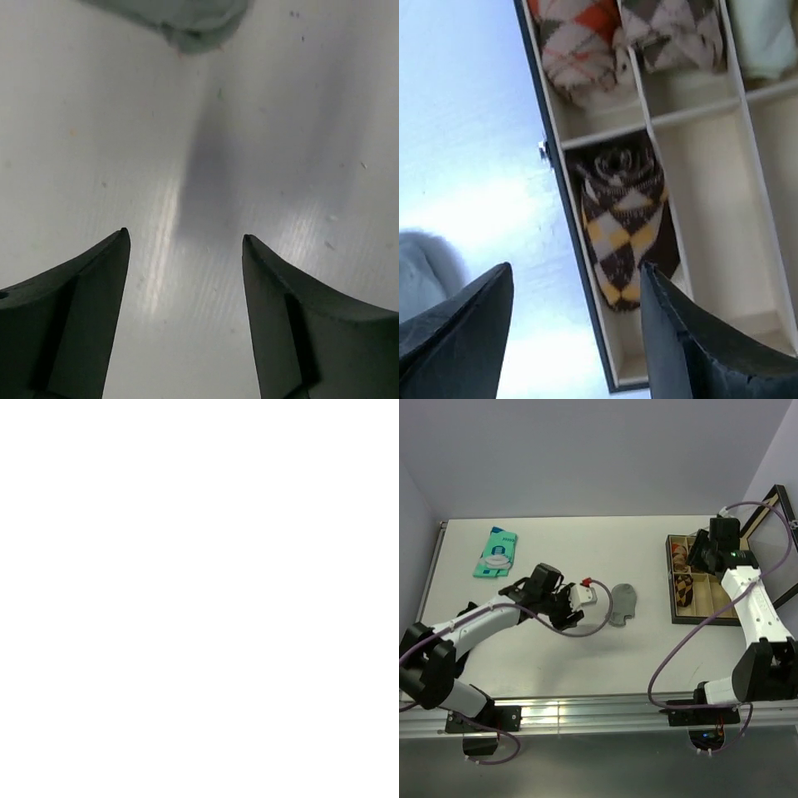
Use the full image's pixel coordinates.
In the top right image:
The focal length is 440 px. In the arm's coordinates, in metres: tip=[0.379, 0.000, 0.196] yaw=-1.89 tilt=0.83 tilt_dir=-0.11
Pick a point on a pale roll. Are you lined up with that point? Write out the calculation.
Pale roll: at (760, 8)
Where the gripper would land if lowered straight down: (629, 237)
Offset right in the picture ≈ 0.075 m
Offset up in the picture ≈ 0.137 m
Picture right, in the arm's axes = (cos(yaw), sin(yaw)) = (cos(-1.89), sin(-1.89)) = (-0.314, -0.949)
Picture up, in the arm's axes = (-sin(yaw), cos(yaw)) = (0.949, -0.314)
Move = offset right * picture right + offset up * picture up = 0.075 * (-0.314, -0.949) + 0.137 * (0.949, -0.314) = (0.106, -0.114) m
New position = tip + move = (0.379, 0.000) + (0.106, -0.114) = (0.485, -0.114) m
Length of the move = sqrt(0.106^2 + (-0.114)^2) = 0.156 m
Lined up (within 0.02 m)? 0.156 >= 0.02, so no
